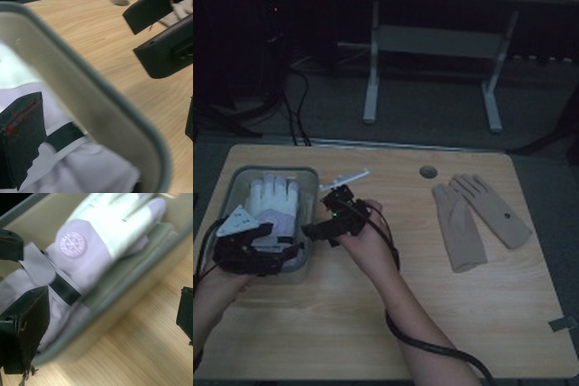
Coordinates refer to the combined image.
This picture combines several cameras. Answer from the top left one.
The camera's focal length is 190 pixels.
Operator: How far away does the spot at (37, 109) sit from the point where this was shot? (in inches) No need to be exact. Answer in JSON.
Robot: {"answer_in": 3}
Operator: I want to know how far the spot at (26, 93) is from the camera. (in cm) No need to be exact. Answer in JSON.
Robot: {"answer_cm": 17}
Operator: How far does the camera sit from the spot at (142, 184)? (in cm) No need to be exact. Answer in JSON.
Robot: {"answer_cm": 14}
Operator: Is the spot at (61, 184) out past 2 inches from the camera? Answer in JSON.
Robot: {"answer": true}
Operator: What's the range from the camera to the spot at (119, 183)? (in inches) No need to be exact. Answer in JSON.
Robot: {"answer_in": 5}
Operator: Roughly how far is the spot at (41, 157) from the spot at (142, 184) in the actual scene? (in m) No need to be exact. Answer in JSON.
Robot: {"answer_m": 0.08}
